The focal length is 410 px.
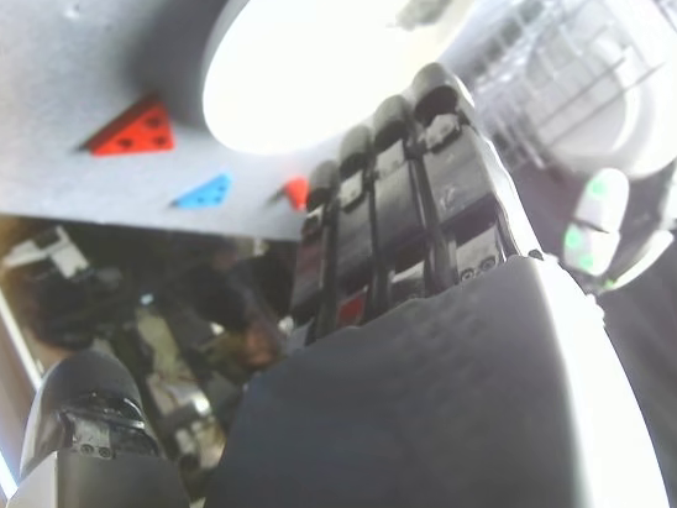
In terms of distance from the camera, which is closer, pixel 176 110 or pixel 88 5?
pixel 88 5

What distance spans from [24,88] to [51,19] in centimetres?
3.9

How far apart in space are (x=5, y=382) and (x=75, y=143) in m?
0.333

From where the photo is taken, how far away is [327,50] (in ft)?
0.927

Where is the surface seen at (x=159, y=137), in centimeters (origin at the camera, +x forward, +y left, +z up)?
(26.2, 11.4, 7.4)

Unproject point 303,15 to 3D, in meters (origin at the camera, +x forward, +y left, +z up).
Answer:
(0.240, 0.021, 0.140)

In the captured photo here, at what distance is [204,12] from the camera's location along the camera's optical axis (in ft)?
0.663

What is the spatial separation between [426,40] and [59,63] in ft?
0.779

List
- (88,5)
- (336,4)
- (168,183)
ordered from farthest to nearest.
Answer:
(168,183) > (336,4) > (88,5)

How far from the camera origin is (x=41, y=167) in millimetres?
236

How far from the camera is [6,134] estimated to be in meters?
0.199

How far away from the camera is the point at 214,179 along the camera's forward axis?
14.98 inches

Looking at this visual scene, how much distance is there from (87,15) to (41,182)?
0.121 meters

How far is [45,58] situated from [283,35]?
127mm

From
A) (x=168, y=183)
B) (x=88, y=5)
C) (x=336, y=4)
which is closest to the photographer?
(x=88, y=5)

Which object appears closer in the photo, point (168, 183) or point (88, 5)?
point (88, 5)

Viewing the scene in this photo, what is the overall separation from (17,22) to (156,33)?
0.058 m

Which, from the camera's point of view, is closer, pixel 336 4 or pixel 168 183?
pixel 336 4

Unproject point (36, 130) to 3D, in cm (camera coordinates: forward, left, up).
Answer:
(20.9, 15.5, 6.3)

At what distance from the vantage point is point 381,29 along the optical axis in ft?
0.952

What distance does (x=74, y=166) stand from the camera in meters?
0.253

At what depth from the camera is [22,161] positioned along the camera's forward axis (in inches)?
8.76

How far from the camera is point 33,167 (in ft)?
0.762
